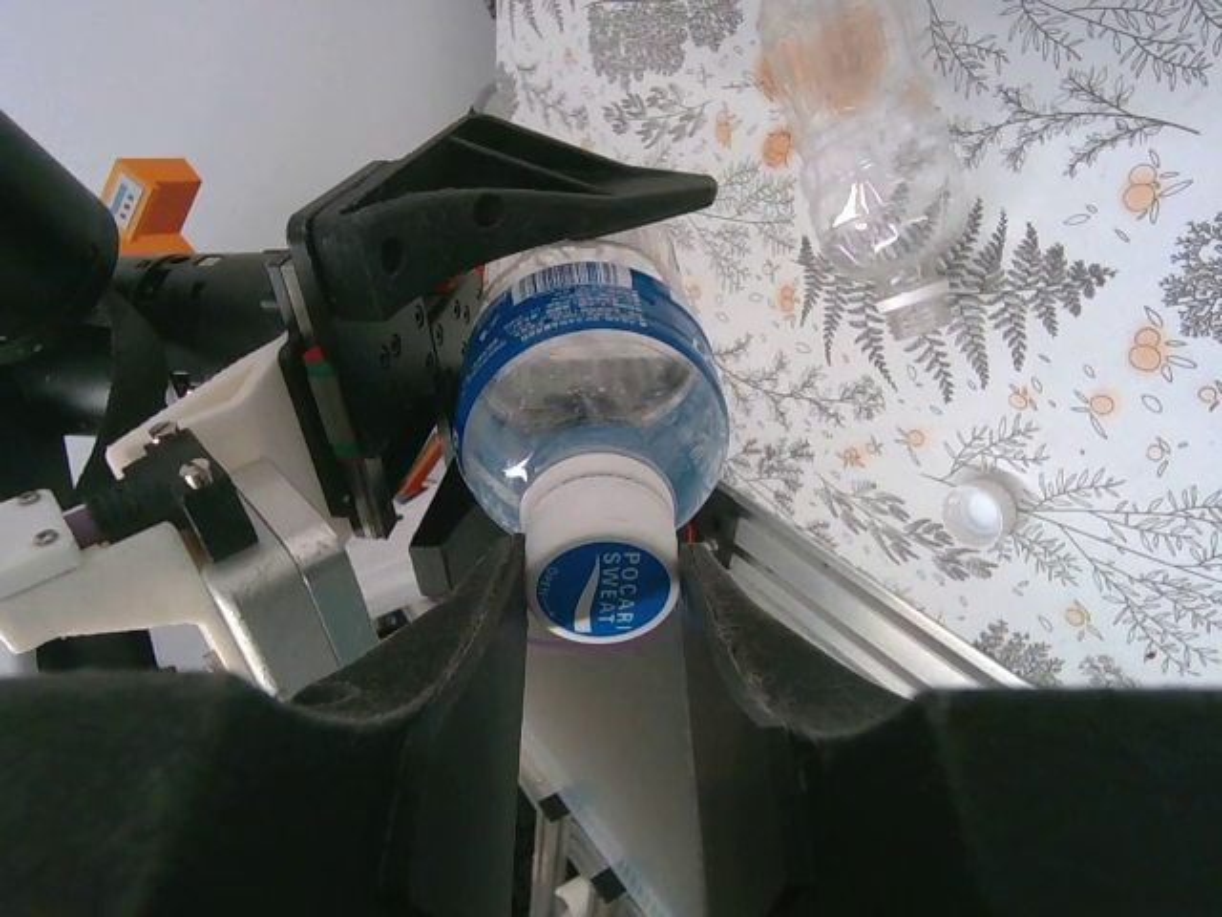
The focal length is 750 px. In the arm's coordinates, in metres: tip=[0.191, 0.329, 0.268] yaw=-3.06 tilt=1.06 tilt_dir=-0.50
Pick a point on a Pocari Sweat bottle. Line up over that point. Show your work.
Pocari Sweat bottle: at (592, 430)
Going straight down, the gripper lands at: (1166, 373)
Offset right in the image ≈ -0.012 m
Offset up in the image ≈ 0.021 m, ignoring height (the point only appears below the landing spot because of the viewpoint)
Image right, in the arm's axes = (cos(yaw), sin(yaw)) = (cos(-3.06), sin(-3.06)) = (-0.997, -0.082)
Image up, in the arm's axes = (-sin(yaw), cos(yaw)) = (0.082, -0.997)
Move = offset right × image right + offset up × image up = -0.012 × (-0.997, -0.082) + 0.021 × (0.082, -0.997) = (0.014, -0.020) m
New position = tip + move = (0.191, 0.329) + (0.014, -0.020) = (0.205, 0.309) m
Distance to move = √(0.014² + (-0.020)²) = 0.024 m
Lined up to begin with (within 0.02 m)? 0.024 ≥ 0.02, so no
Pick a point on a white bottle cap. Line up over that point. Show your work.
White bottle cap: at (600, 507)
Going straight down, the gripper lands at: (1166, 373)
Offset right in the image ≈ 0.007 m, ignoring height (the point only appears left of the landing spot because of the viewpoint)
Offset up in the image ≈ 0.014 m, ignoring height (the point only appears below the landing spot because of the viewpoint)
Image right, in the arm's axes = (cos(yaw), sin(yaw)) = (cos(-3.06), sin(-3.06)) = (-0.997, -0.082)
Image up, in the arm's axes = (-sin(yaw), cos(yaw)) = (0.082, -0.997)
Move = offset right × image right + offset up × image up = 0.007 × (-0.997, -0.082) + 0.014 × (0.082, -0.997) = (-0.006, -0.015) m
New position = tip + move = (0.191, 0.329) + (-0.006, -0.015) = (0.185, 0.314) m
Distance to move = √((-0.006)² + (-0.015)²) = 0.016 m
Lined up to begin with (within 0.02 m)? 0.016 < 0.02, so yes
